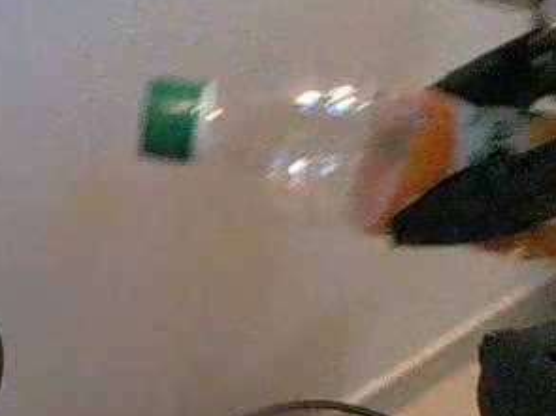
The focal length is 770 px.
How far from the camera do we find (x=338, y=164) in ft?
0.836

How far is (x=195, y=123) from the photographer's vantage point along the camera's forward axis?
264 mm

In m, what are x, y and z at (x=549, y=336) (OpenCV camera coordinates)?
(0.032, 0.016, 0.095)

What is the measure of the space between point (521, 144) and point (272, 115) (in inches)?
2.98

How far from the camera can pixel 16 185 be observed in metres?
0.389

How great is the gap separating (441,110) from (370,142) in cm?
2.3

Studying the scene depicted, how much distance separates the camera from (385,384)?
0.890m

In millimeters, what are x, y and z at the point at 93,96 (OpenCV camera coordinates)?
(-94, -55, 389)

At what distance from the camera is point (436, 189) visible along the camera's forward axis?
0.250 m

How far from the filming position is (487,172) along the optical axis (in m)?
0.240

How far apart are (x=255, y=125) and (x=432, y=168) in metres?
0.058

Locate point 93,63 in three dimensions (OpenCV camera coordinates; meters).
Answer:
(-0.090, -0.070, 0.376)

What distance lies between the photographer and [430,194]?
0.821 feet

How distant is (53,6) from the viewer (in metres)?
0.343

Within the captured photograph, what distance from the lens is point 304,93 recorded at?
0.258 m
